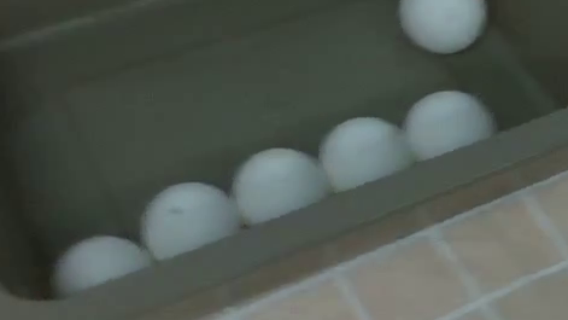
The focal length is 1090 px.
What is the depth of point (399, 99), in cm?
52.1
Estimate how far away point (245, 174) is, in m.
0.455
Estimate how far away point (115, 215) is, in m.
0.476
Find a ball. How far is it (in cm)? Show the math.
Location: (439, 0)
Opposite edges: (400, 23), (484, 2)
Size in the image = √((484 - 400)² + (23 - 2)²) = 87 px
Physical size ≈ 4.2 cm
Depth = focal length · physical size / size in the image = 1090 · 4.2 / 87 = 52.6 cm
